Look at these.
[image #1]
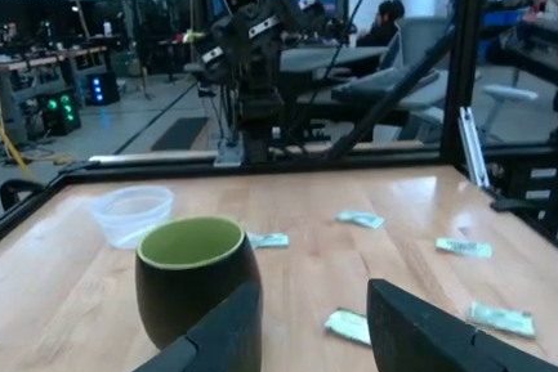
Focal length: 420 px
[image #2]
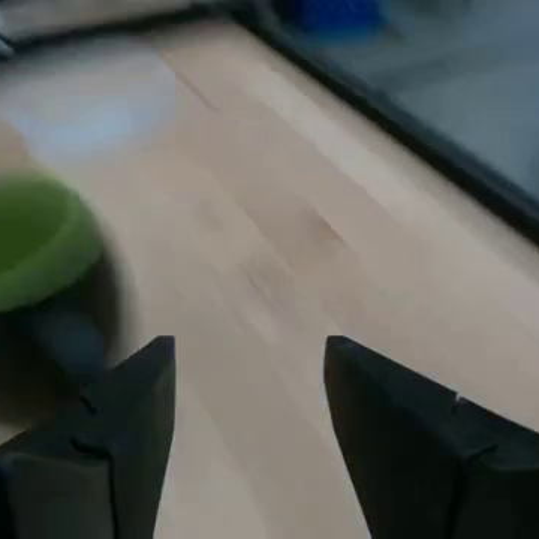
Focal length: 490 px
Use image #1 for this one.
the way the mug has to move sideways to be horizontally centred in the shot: right.
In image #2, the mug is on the left.
